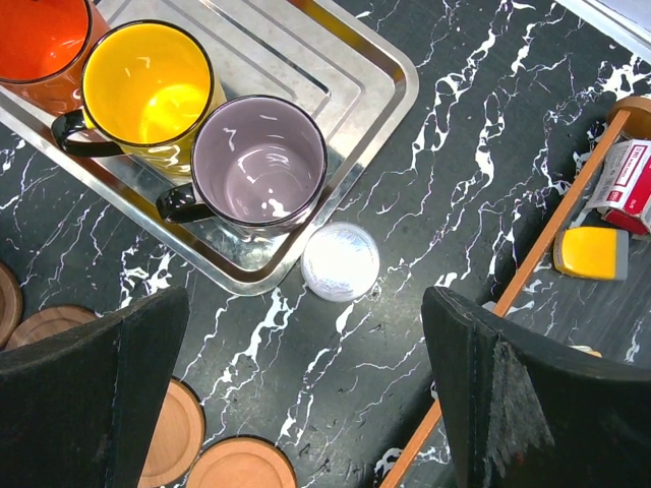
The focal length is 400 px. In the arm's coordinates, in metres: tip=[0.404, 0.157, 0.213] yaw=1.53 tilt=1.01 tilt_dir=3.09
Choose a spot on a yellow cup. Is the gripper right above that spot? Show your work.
Yellow cup: at (150, 85)
Where the gripper would land: (306, 296)
Gap right in the image ~ -0.127 m
Gap up in the image ~ 0.170 m
Image right, in the arm's axes = (cos(yaw), sin(yaw)) = (cos(1.53), sin(1.53)) = (0.041, 0.999)
Image up, in the arm's axes = (-sin(yaw), cos(yaw)) = (-0.999, 0.041)
Move = gap right * image right + gap up * image up = -0.127 * (0.041, 0.999) + 0.170 * (-0.999, 0.041) = (-0.175, -0.120) m
New position = tip + move = (0.404, 0.157) + (-0.175, -0.120) = (0.229, 0.037) m
Distance to move = sqrt((-0.175)**2 + (-0.120)**2) = 0.212 m
Lined up (within 0.02 m)? 0.212 >= 0.02, so no
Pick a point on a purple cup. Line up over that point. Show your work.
Purple cup: at (258, 149)
Where the gripper would land: (306, 296)
Gap right in the image ~ -0.040 m
Gap up in the image ~ 0.120 m
Image right, in the arm's axes = (cos(yaw), sin(yaw)) = (cos(1.53), sin(1.53)) = (0.041, 0.999)
Image up, in the arm's axes = (-sin(yaw), cos(yaw)) = (-0.999, 0.041)
Move = gap right * image right + gap up * image up = -0.040 * (0.041, 0.999) + 0.120 * (-0.999, 0.041) = (-0.122, -0.035) m
New position = tip + move = (0.404, 0.157) + (-0.122, -0.035) = (0.282, 0.122) m
Distance to move = sqrt((-0.122)**2 + (-0.035)**2) = 0.127 m
Lined up before moving (within 0.02 m)? 0.127 >= 0.02, so no
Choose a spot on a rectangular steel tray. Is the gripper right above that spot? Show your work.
Rectangular steel tray: at (310, 55)
Where the gripper would land: (306, 296)
Gap right in the image ~ 0.003 m
Gap up in the image ~ 0.216 m
Image right, in the arm's axes = (cos(yaw), sin(yaw)) = (cos(1.53), sin(1.53)) = (0.041, 0.999)
Image up, in the arm's axes = (-sin(yaw), cos(yaw)) = (-0.999, 0.041)
Move = gap right * image right + gap up * image up = 0.003 * (0.041, 0.999) + 0.216 * (-0.999, 0.041) = (-0.216, 0.012) m
New position = tip + move = (0.404, 0.157) + (-0.216, 0.012) = (0.188, 0.169) m
Distance to move = sqrt((-0.216)**2 + 0.012**2) = 0.216 m
Lined up (within 0.02 m)? 0.216 >= 0.02, so no
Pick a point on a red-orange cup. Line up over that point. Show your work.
Red-orange cup: at (48, 36)
Where the gripper would land: (306, 296)
Gap right in the image ~ -0.206 m
Gap up in the image ~ 0.206 m
Image right, in the arm's axes = (cos(yaw), sin(yaw)) = (cos(1.53), sin(1.53)) = (0.041, 0.999)
Image up, in the arm's axes = (-sin(yaw), cos(yaw)) = (-0.999, 0.041)
Move = gap right * image right + gap up * image up = -0.206 * (0.041, 0.999) + 0.206 * (-0.999, 0.041) = (-0.214, -0.197) m
New position = tip + move = (0.404, 0.157) + (-0.214, -0.197) = (0.190, -0.040) m
Distance to move = sqrt((-0.214)**2 + (-0.197)**2) = 0.291 m
Lined up before moving (within 0.02 m)? 0.291 >= 0.02, so no
